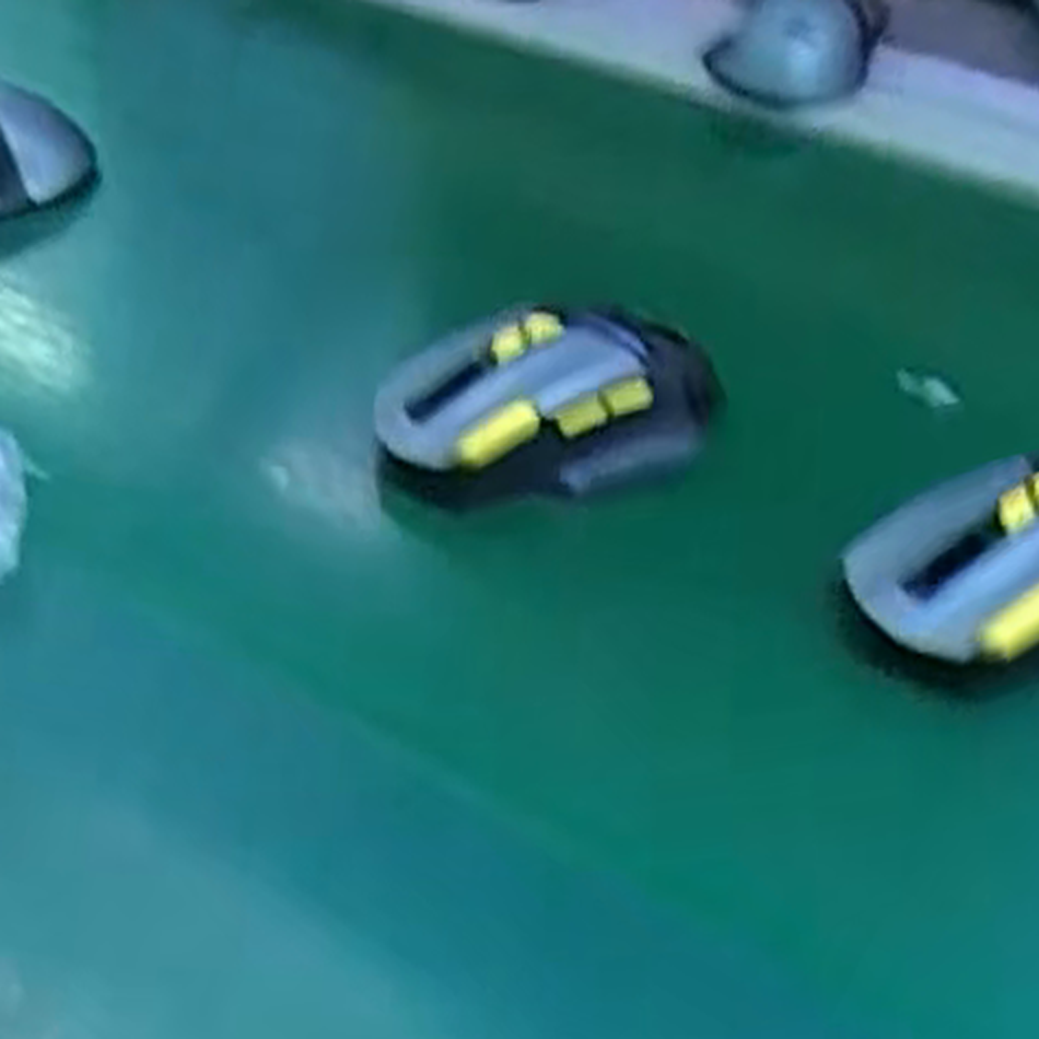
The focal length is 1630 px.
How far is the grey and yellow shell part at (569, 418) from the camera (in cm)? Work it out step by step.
Edge pixels: (373, 425), (721, 384)
Actual span ≈ 11.2 cm
Span in the image = sqrt((721 - 373)^2 + (425 - 384)^2) = 350 px
Depth = focal length * actual span / span in the image = 1630 * 11.2 / 350 = 52.2 cm
